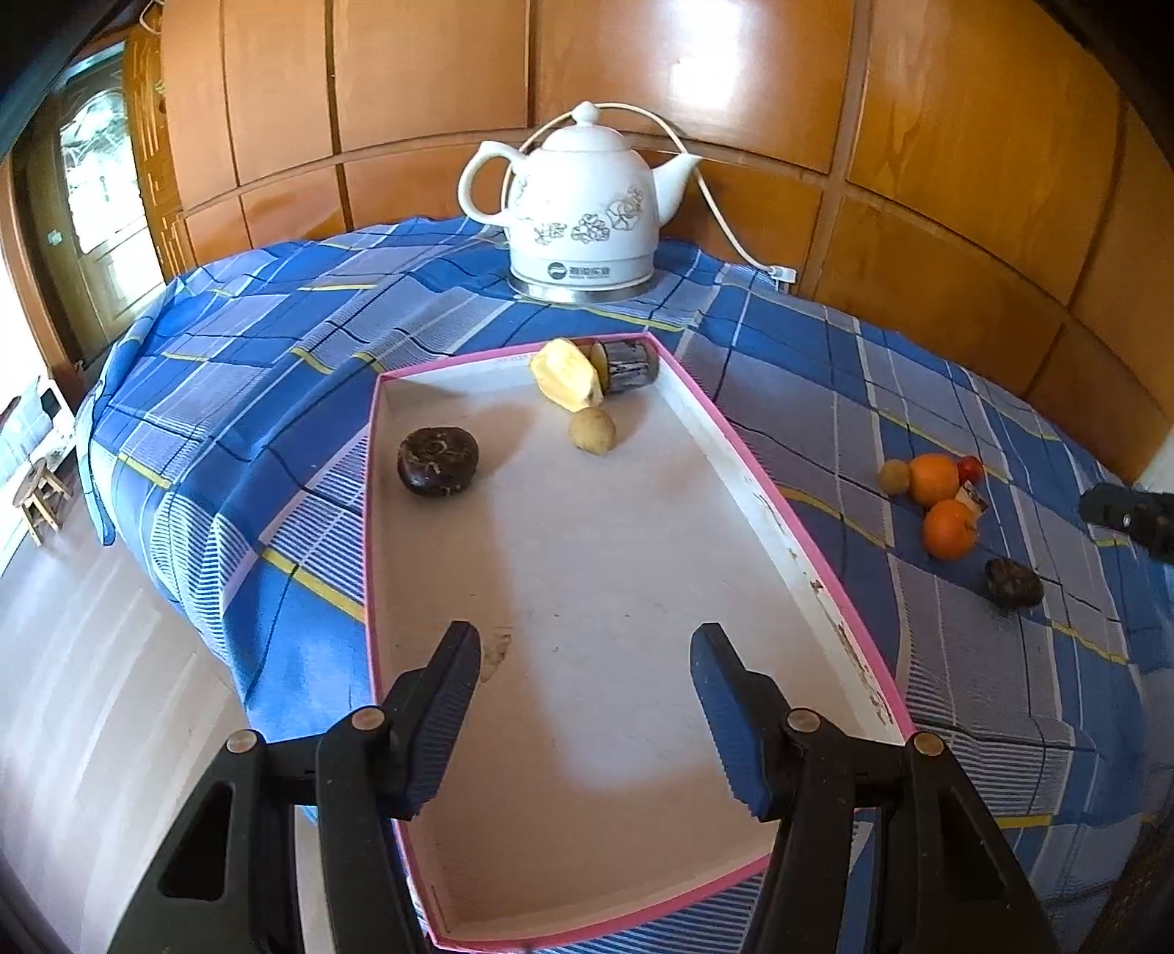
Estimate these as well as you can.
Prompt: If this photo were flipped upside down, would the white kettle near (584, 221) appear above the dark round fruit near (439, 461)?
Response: no

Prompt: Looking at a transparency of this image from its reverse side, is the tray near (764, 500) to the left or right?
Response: left

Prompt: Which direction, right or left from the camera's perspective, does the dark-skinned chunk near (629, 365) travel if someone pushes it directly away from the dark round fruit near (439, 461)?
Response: right

